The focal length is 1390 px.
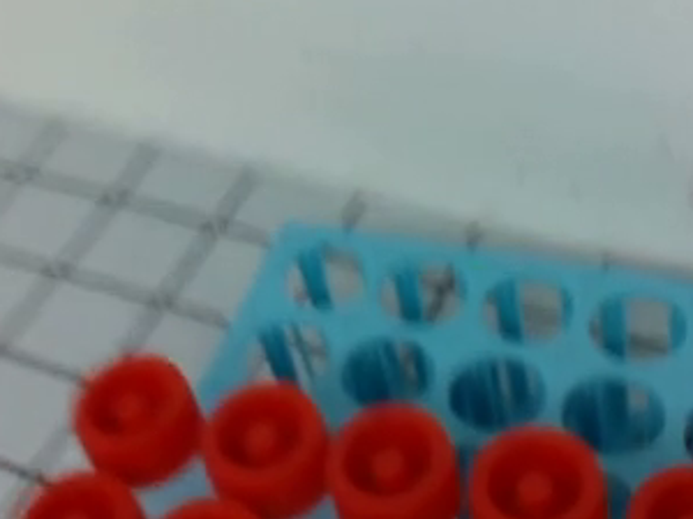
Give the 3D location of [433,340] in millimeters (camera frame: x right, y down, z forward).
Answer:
(24, 22, 387)

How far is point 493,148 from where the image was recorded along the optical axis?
0.403m

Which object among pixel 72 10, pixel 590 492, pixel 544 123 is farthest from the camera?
pixel 72 10

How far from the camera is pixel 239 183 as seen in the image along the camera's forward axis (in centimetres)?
48.8

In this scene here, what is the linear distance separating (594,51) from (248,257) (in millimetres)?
156

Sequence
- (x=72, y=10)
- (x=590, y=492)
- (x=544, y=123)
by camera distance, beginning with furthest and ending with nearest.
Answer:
(x=72, y=10) → (x=544, y=123) → (x=590, y=492)

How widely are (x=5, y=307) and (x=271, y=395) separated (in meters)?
0.184

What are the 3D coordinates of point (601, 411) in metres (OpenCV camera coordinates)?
(0.067, 0.040, 0.372)

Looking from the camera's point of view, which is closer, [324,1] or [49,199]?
[324,1]

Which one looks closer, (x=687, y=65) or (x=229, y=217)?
(x=687, y=65)

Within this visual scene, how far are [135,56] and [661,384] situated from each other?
0.666 ft

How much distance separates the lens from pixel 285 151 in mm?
456

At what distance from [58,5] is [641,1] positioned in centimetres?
20.4

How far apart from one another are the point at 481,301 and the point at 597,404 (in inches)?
1.87

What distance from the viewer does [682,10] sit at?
33.8cm

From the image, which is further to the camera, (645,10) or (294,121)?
(294,121)

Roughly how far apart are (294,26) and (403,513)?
164 millimetres

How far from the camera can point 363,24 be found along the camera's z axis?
0.392 meters

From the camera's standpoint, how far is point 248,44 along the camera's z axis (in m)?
0.424

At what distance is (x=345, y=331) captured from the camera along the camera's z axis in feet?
1.297

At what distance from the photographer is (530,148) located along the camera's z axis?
39.6cm

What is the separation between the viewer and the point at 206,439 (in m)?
0.318

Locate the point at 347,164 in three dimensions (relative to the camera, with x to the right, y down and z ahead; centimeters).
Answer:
(0.0, -3.0, 44.2)
